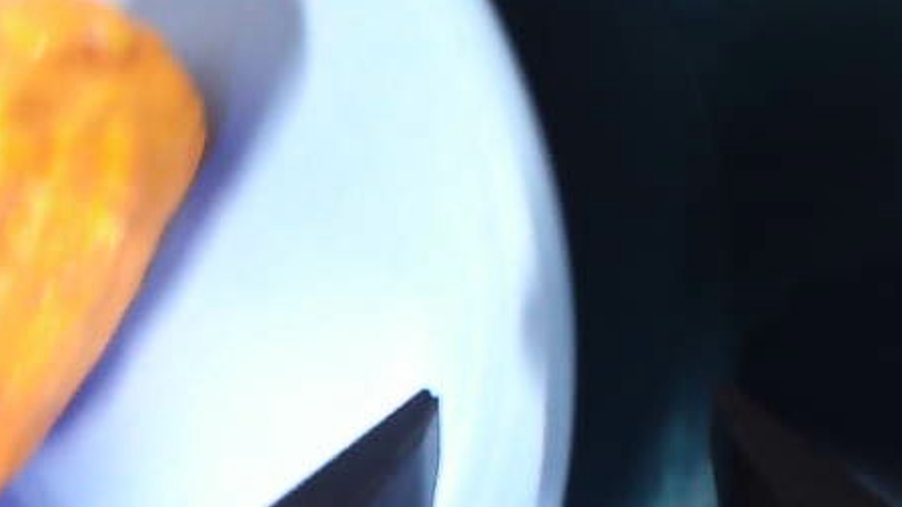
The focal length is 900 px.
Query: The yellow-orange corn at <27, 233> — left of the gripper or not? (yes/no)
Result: yes
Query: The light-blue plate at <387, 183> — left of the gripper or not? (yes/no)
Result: yes
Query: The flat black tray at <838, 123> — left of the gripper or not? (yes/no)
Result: no
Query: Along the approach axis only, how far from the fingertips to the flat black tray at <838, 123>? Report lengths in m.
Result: 0.012 meters
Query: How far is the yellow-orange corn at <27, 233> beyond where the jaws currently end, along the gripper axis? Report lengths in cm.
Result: 2.4 centimeters
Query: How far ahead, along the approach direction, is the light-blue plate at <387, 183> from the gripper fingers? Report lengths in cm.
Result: 3.9 centimeters
